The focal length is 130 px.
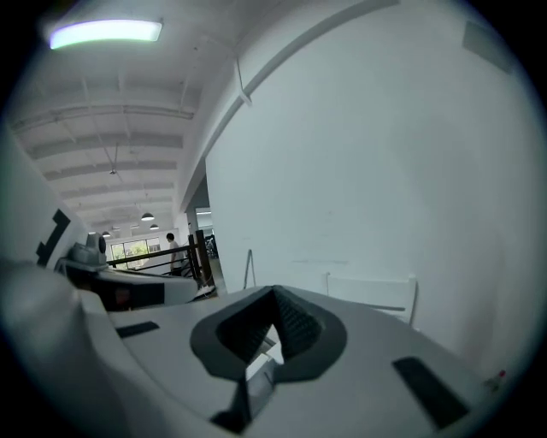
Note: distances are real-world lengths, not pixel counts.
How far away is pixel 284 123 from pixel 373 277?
77.9cm

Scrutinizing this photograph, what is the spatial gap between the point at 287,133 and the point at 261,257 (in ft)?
2.37

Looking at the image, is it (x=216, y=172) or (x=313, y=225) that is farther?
(x=216, y=172)

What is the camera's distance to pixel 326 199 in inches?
18.82

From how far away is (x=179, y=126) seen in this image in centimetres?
200.8

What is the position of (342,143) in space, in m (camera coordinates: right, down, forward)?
(0.248, -0.289, 0.398)

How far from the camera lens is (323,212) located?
0.49m

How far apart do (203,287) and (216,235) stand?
60.86 inches

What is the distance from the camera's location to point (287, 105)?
1.727 ft

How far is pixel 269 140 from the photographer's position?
645 millimetres

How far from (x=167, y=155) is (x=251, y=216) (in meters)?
3.77

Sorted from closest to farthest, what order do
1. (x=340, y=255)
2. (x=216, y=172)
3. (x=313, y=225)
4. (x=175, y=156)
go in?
1. (x=340, y=255)
2. (x=313, y=225)
3. (x=216, y=172)
4. (x=175, y=156)

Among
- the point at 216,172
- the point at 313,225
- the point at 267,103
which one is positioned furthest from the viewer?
the point at 216,172

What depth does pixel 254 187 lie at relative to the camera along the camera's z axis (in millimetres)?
780

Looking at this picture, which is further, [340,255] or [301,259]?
[301,259]

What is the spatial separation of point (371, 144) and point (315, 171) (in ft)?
0.75

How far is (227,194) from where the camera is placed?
1.04 metres

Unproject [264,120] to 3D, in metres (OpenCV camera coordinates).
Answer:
(-0.059, -0.609, 0.652)

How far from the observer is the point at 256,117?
0.70 meters

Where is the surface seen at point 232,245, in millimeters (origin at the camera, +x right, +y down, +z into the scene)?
(-368, 198, 1084)

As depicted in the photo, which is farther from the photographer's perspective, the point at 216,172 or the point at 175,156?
the point at 175,156

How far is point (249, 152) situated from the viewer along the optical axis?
0.78m

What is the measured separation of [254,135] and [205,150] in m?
0.93
